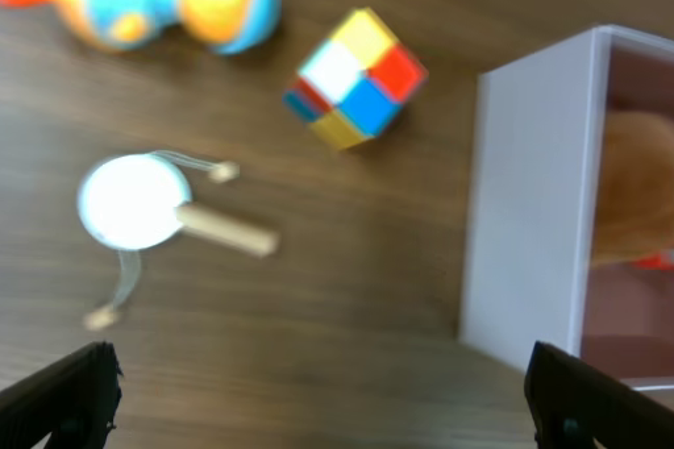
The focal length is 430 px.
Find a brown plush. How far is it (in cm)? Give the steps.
Location: (649, 163)
Edges: (643, 257), (657, 115)
Apparent size = √((657 - 643)² + (257 - 115)²) = 143 px
True size ≈ 8.7 cm
Depth = focal length · true size / apparent size = 430 · 8.7 / 143 = 26.2 cm
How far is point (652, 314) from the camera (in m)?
0.363
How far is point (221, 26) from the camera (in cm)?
21.4
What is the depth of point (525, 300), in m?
0.254
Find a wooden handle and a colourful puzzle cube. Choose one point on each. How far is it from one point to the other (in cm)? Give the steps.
Wooden handle: at (206, 224), depth ≈ 23.5 cm
Colourful puzzle cube: at (360, 75), depth ≈ 22.4 cm
Difference in the image plane ≈ 11.5 cm
Depth difference = 23.5 - 22.4 = 1.1 cm
Straight-line distance = √(difference in the image plane² + depth difference²) = √(11.5² + 1.1²) = 11.6 cm
